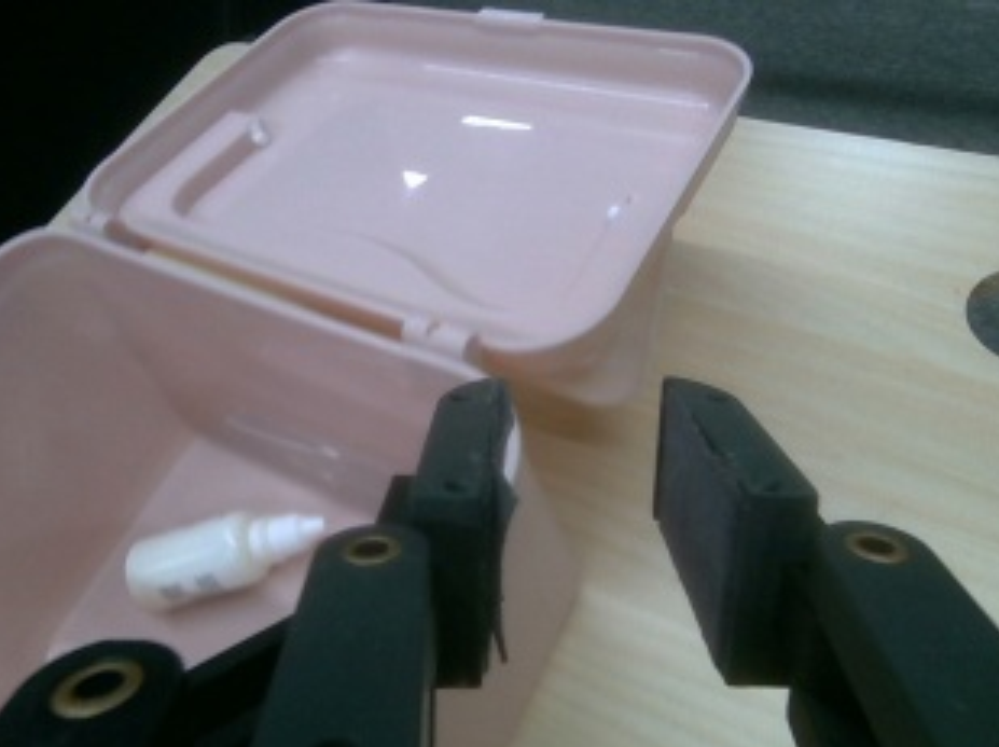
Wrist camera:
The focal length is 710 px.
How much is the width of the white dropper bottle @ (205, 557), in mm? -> about 29 mm
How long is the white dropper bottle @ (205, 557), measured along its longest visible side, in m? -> about 0.083 m
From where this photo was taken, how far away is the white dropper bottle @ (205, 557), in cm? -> about 28.1 cm
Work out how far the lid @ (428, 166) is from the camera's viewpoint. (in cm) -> about 27.9 cm
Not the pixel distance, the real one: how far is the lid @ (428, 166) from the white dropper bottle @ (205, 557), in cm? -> about 18.0 cm
